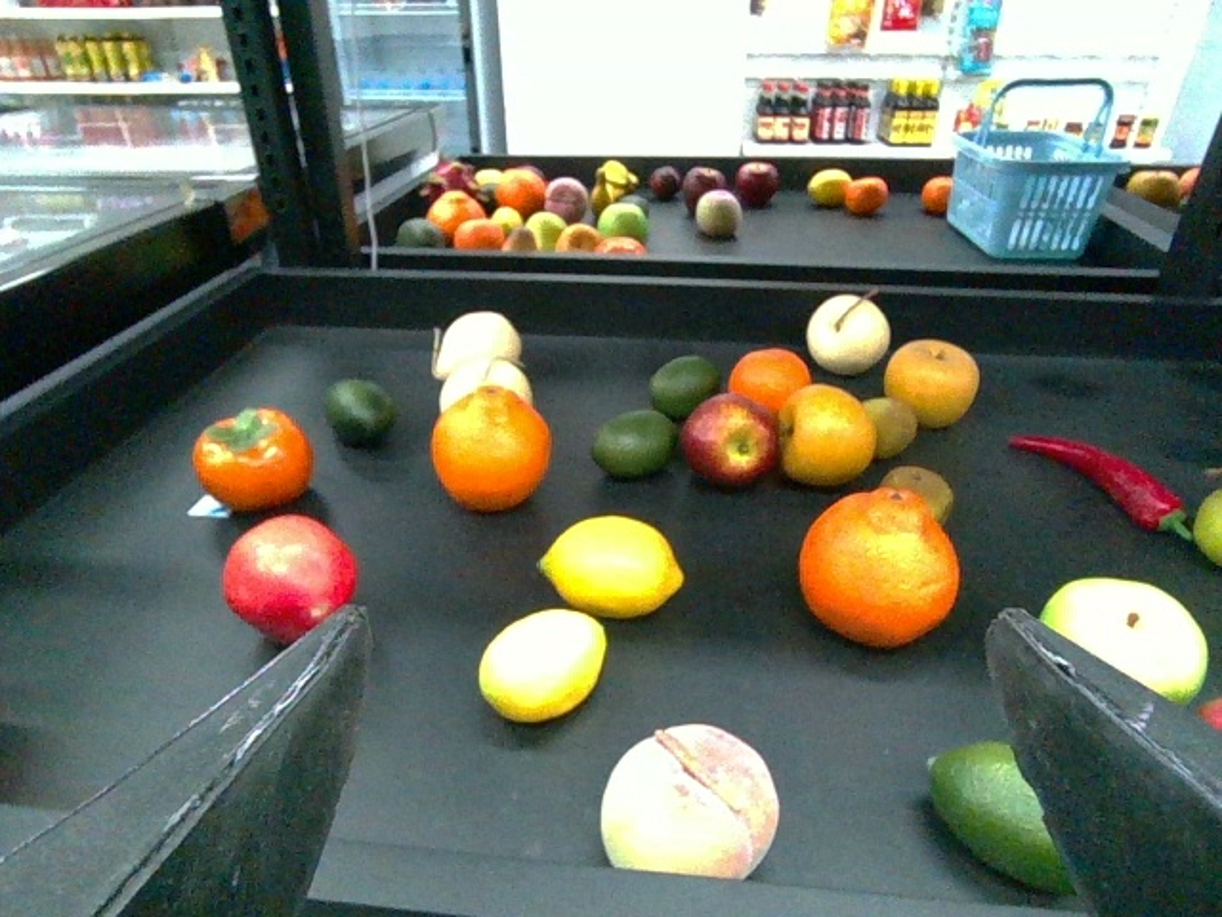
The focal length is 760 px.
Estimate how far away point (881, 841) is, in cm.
38.2
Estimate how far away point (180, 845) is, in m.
0.06
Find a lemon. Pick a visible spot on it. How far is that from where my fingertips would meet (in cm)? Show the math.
Where the fingertips would meet: pixel (670, 639), depth ≈ 10.0 cm
Lemon: pixel (611, 566), depth ≈ 50.9 cm
Ahead = object depth − fingertip depth = 50.9 − 10.0 = 40.9 cm
Right of the fingertips ≈ -0.7 cm
Down from the fingertips ≈ 4.3 cm
Total distance = √(ahead² + right² + down²) = √(40.9² + (-0.7)² + 4.3²) = 41.1 cm
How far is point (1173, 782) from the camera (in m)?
0.07
